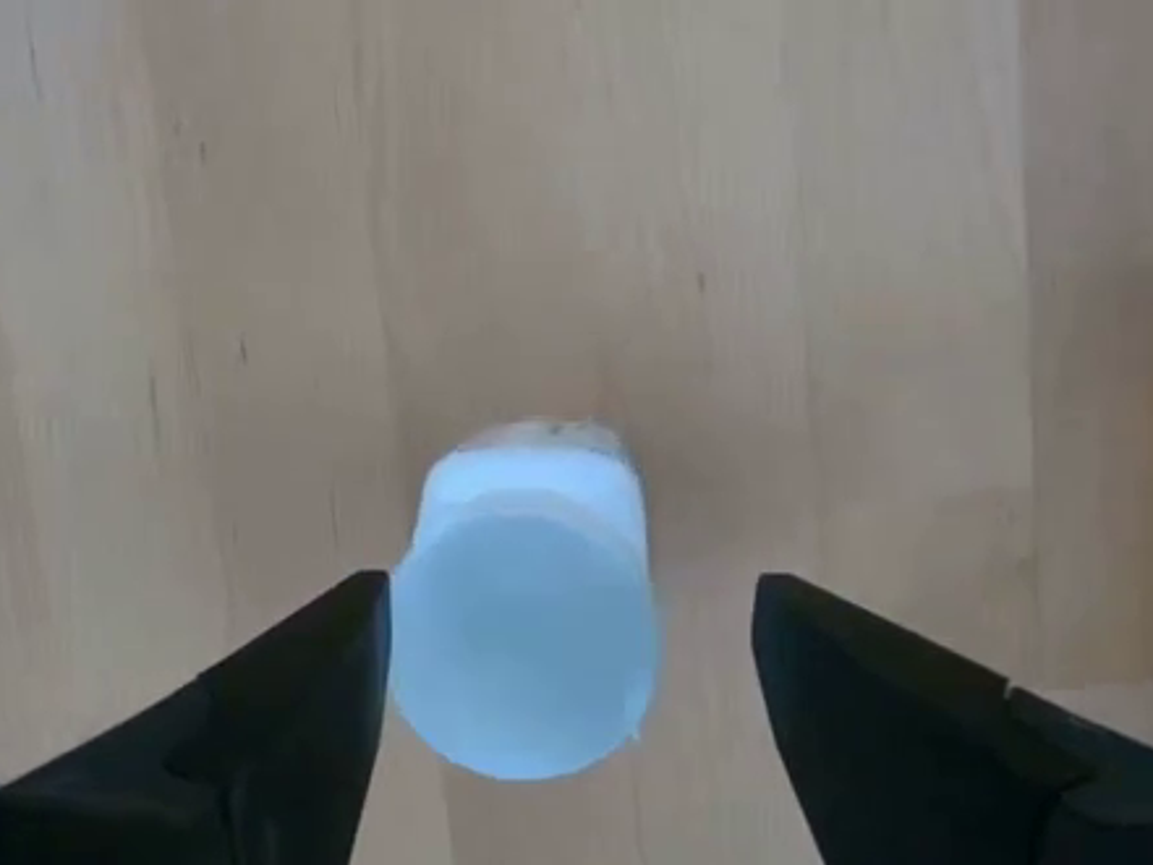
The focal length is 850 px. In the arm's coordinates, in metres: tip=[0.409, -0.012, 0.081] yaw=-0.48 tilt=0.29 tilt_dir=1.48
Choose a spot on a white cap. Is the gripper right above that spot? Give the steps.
White cap: pixel (526, 620)
Spot straight below the gripper: (578, 599)
Offset right in the picture ≈ -0.008 m
Offset up in the picture ≈ -0.003 m
Picture right, in the arm's axes = (cos(yaw), sin(yaw)) = (cos(-0.48), sin(-0.48)) = (0.887, -0.462)
Picture up, in the arm's axes = (-sin(yaw), cos(yaw)) = (0.462, 0.887)
Move = offset right × picture right + offset up × picture up = -0.008 × (0.887, -0.462) + (-0.003) × (0.462, 0.887) = (-0.008, 0.001) m
New position = tip + move = (0.409, -0.012) + (-0.008, 0.001) = (0.401, -0.011) m
Length of the move = √((-0.008)² + 0.001²) = 0.008 m
Lined up (within 0.02 m)? 0.008 < 0.02, so yes
